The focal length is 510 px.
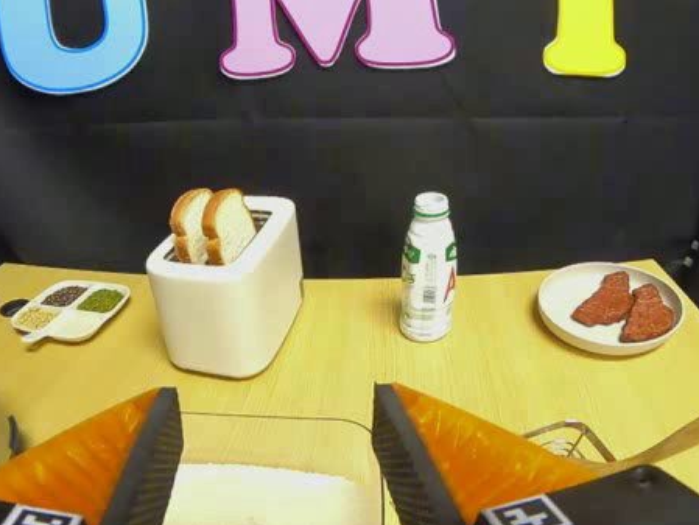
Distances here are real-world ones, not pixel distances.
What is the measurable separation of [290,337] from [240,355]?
0.111m

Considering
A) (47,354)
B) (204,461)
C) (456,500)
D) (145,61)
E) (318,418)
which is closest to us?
(456,500)

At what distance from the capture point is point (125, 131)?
0.716m

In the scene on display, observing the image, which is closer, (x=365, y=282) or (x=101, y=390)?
(x=101, y=390)

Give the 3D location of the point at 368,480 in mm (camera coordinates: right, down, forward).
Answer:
(23, 221, 404)

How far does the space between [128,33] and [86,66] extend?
96 mm

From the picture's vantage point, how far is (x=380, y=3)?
0.653 meters

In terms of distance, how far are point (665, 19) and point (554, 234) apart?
50.4 cm

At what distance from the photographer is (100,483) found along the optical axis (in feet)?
0.300

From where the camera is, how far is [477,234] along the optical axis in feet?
2.795

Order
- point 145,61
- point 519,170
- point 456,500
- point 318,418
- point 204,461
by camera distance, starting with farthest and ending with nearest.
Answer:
point 519,170 → point 145,61 → point 318,418 → point 204,461 → point 456,500

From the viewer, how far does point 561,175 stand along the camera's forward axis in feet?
2.644

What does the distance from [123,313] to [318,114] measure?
44.9 centimetres

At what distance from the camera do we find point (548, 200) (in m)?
0.827

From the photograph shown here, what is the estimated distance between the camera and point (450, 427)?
4.94 inches

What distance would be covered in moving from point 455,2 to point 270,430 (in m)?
0.709

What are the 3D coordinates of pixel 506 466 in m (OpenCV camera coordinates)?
(0.038, 0.055, 0.104)

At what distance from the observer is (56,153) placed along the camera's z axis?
723mm

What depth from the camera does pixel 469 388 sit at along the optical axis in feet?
1.702

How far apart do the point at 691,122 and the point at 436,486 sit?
3.255ft

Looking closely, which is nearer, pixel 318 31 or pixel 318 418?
pixel 318 418

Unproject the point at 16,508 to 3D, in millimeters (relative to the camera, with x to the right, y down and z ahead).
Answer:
(-58, 58, 68)
